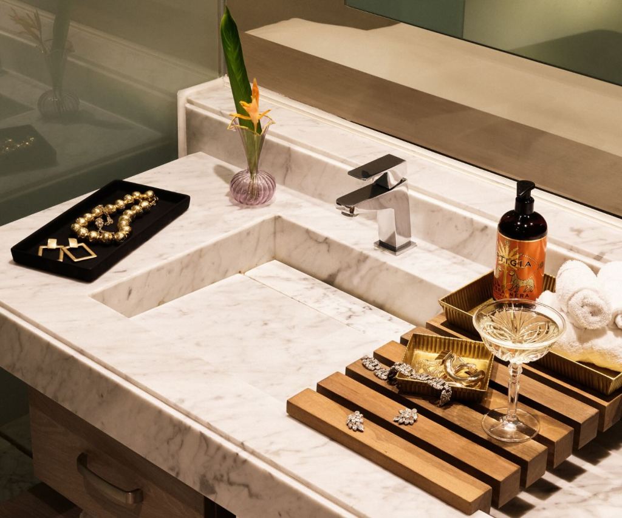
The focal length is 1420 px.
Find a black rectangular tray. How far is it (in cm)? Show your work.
Location: (102, 252)
Edge pixels: (16, 262), (188, 196)
Size in the image = sqrt((188 - 16)^2 + (262 - 196)^2) = 184 px
True size ≈ 24.8 cm
Distance from the camera = focal length * true size / size in the image = 1420 * 24.8 / 184 = 191.4 cm
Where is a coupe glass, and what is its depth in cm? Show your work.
Location: (517, 348)
Edge pixels: (509, 441), (521, 300)
Size in the image = sqrt((521 - 509)^2 + (441 - 300)^2) = 142 px
True size ≈ 15.4 cm
Distance from the camera = focal length * true size / size in the image = 1420 * 15.4 / 142 = 154.0 cm
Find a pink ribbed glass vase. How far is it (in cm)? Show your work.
Location: (252, 176)
Edge pixels: (251, 129), (253, 204)
Size in the image = sqrt((253 - 251)^2 + (204 - 129)^2) = 75 px
True size ≈ 10.6 cm
Distance from the camera = focal length * true size / size in the image = 1420 * 10.6 / 75 = 200.7 cm
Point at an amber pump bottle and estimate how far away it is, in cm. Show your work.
Location: (520, 249)
Edge pixels: (516, 298), (526, 181)
Size in the image = sqrt((526 - 516)^2 + (298 - 181)^2) = 117 px
True size ≈ 13.9 cm
Distance from the camera = focal length * true size / size in the image = 1420 * 13.9 / 117 = 168.7 cm
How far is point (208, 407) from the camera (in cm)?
159.3
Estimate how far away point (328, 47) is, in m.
2.02
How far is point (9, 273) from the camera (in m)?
1.83
